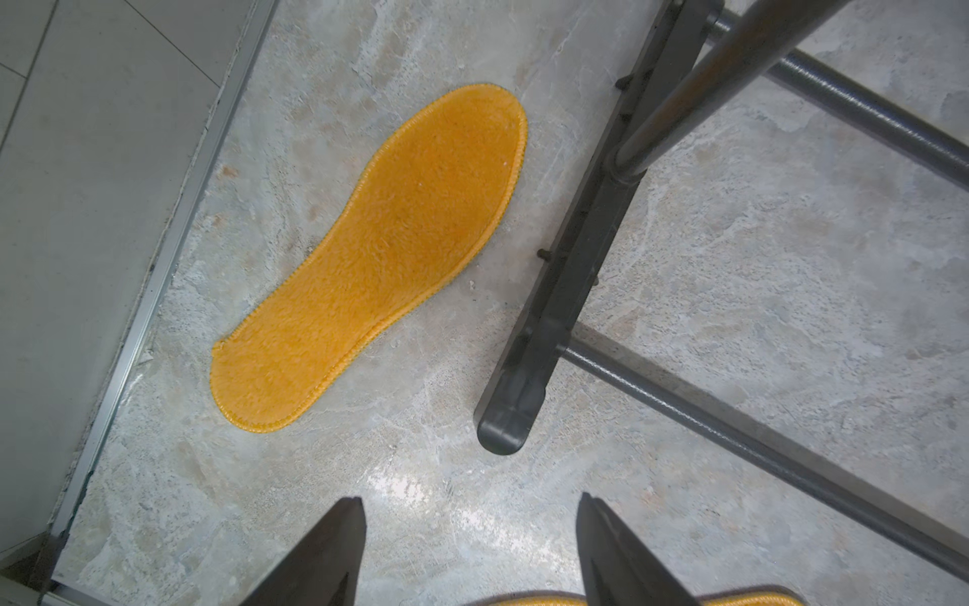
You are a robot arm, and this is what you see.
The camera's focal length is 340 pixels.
Aligning with the black metal garment rack at (674, 93). Lateral correction? Vertical correction (millimetres)? No need to be exact. Answer in a sentence.
Move 74 millimeters to the right and 101 millimeters up.
the 3d offset from hand to the felt-backed insole at (419, 219) in hand frame
[millimetres] No need to be exact. Reply in plain English.
Should be 30 millimeters to the left, 47 millimeters up and 137 millimeters forward.
In the direction the fingers point, how far is the black metal garment rack at (674, 93) ahead of the jaws (millimetres)? No need to be exact. Tell me briefly.
Roughly 81 millimeters.
